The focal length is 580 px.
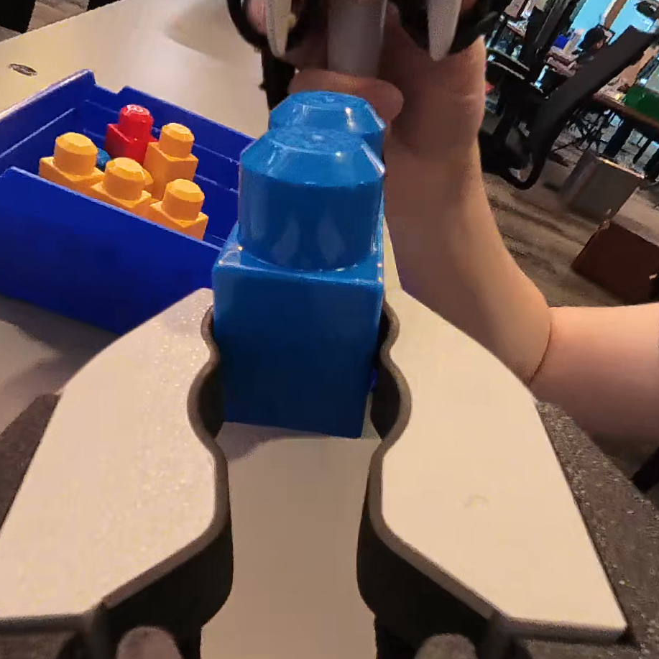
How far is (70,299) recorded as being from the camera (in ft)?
1.260

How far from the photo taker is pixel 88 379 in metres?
0.095

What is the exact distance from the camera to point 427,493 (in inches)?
3.08

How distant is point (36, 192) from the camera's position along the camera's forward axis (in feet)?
1.087

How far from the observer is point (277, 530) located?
33.4cm

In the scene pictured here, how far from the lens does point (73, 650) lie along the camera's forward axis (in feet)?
0.196

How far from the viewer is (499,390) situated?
0.098 m

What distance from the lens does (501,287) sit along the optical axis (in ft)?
1.273

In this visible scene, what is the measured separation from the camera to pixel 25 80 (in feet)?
2.195
